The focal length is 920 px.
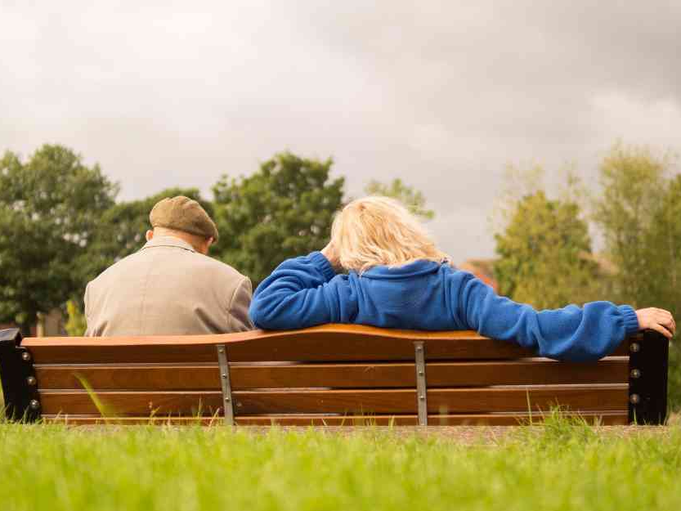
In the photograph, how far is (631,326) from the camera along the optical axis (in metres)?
4.39

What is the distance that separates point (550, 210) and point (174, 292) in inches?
1440

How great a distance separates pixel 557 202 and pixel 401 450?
34.9 metres

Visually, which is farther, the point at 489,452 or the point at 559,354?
the point at 559,354

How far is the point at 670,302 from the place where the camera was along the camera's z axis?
31203 mm

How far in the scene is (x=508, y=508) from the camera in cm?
245

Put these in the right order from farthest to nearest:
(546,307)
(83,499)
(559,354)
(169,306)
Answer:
(546,307) → (169,306) → (559,354) → (83,499)

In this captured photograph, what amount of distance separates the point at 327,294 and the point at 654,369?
5.39ft

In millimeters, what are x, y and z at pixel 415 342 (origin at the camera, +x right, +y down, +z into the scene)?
(362, 417, 4435)

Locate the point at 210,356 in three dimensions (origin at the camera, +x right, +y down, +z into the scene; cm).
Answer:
(-65, 50, 458)

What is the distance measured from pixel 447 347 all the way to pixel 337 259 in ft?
2.62

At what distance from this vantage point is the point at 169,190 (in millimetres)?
52101

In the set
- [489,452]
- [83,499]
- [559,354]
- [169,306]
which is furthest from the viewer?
[169,306]

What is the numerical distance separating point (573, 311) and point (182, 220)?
281 centimetres

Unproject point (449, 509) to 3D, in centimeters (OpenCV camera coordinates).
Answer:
(29, 67, 244)

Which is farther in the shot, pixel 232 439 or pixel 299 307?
pixel 299 307

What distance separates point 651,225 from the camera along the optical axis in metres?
32.1

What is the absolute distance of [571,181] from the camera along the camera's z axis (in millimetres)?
35748

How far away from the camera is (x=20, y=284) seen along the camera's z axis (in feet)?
162

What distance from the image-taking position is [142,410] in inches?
188

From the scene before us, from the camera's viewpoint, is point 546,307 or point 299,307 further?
point 546,307

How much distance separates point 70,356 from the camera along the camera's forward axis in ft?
15.5

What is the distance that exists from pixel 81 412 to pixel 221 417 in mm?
821
